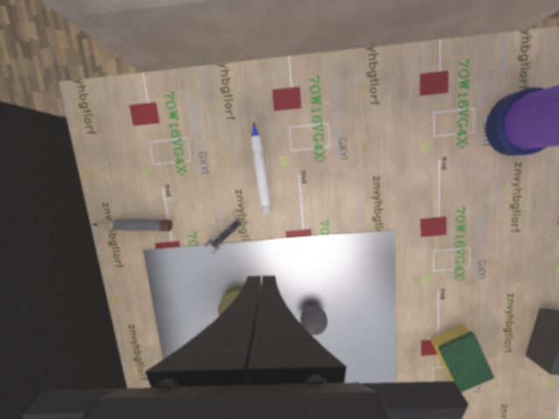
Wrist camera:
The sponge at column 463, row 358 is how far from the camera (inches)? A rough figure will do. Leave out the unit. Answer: 15
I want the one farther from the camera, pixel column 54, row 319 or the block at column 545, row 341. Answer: pixel column 54, row 319
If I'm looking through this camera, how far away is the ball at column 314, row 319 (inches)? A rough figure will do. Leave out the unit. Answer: 14
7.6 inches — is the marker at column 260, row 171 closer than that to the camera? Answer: No
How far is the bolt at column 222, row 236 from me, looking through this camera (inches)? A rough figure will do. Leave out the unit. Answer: 14
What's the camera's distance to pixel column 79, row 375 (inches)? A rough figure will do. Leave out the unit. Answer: 20
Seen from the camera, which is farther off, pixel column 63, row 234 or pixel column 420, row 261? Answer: pixel column 63, row 234
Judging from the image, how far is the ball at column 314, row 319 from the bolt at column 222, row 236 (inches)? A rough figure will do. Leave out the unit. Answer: 7
